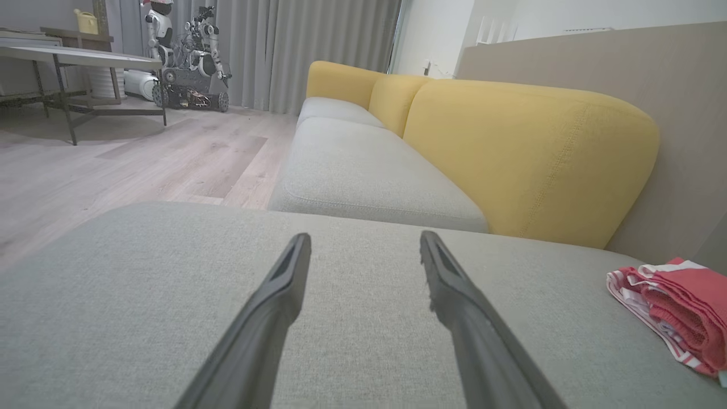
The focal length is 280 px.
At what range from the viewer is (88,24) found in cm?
204.1

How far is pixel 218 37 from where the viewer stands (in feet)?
10.048

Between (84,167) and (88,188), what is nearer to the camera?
(88,188)

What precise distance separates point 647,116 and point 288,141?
7.251ft

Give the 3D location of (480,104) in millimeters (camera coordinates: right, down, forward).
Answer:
(391, -377, 923)

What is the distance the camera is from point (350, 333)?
0.258 metres

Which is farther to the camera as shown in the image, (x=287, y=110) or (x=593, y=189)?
(x=287, y=110)

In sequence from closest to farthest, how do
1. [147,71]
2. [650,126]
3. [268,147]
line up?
[650,126] → [268,147] → [147,71]

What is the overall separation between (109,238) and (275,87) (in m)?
3.573

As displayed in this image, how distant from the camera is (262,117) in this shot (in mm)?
3025

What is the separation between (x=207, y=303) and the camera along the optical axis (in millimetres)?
260

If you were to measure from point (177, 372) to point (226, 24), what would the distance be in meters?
3.898

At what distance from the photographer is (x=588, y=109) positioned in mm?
590

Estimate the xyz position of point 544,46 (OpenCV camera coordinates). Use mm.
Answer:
(722, -682, 1071)

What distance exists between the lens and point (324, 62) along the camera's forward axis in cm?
269.8

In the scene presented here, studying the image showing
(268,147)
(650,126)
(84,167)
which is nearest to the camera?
(650,126)

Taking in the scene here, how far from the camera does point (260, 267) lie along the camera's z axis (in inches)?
12.41

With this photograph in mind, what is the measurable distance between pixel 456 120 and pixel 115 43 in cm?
364.9

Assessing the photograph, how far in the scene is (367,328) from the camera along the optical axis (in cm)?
26.5

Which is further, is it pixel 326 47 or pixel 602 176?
pixel 326 47

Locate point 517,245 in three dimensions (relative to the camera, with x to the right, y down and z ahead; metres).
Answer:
(0.286, 0.052, 0.512)

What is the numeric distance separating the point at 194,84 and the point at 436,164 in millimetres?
2809

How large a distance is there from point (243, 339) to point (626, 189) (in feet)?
2.924
